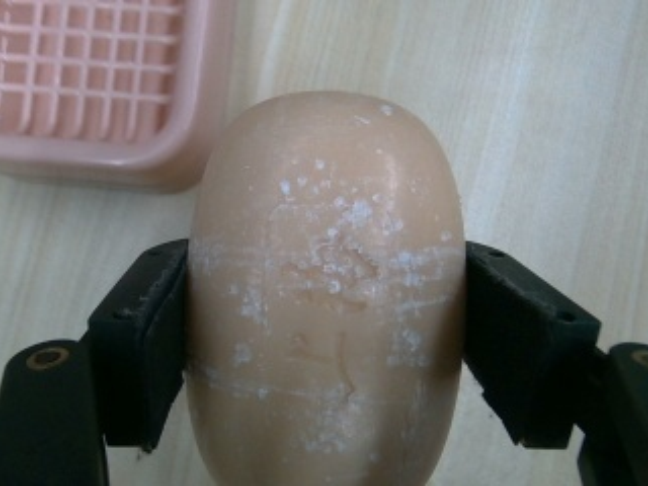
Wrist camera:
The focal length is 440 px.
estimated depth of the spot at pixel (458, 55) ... 0.16 m.
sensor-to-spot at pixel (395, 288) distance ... 0.08 m.
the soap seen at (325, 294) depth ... 0.07 m.
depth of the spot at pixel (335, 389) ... 0.07 m.
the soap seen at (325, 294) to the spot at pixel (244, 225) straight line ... 0.02 m.
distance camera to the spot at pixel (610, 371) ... 0.07 m.
